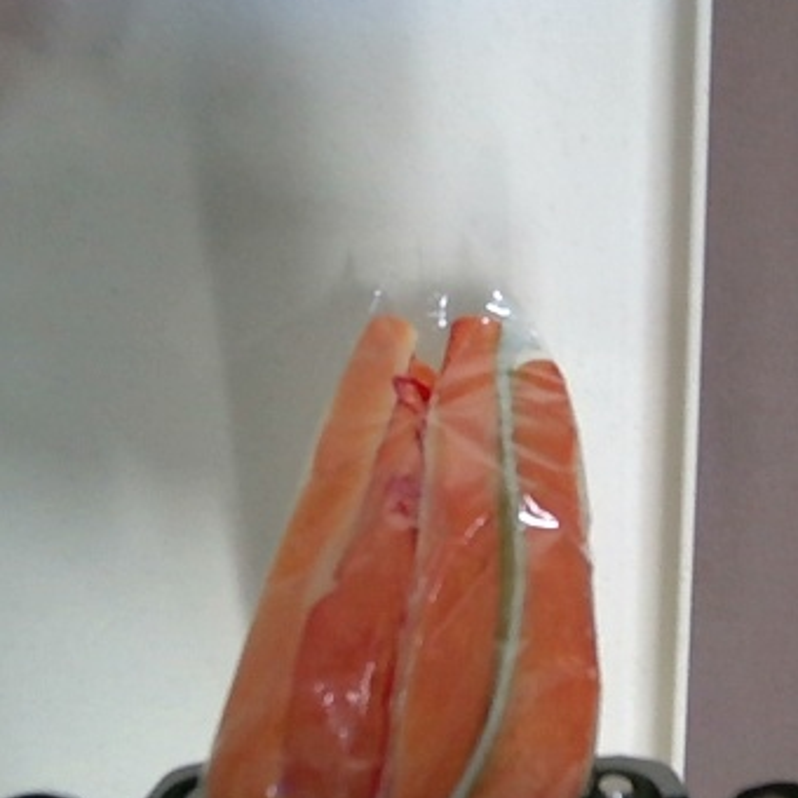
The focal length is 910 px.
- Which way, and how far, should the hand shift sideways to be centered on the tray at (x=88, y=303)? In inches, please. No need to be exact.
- Just about 3 inches to the left.
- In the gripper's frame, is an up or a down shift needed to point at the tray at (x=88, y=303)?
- Move the gripper up.
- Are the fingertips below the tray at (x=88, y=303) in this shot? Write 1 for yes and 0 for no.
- 1.
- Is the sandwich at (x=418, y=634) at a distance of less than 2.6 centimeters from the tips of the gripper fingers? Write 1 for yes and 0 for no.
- 0
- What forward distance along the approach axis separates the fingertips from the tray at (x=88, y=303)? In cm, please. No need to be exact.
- Approximately 5 centimeters.
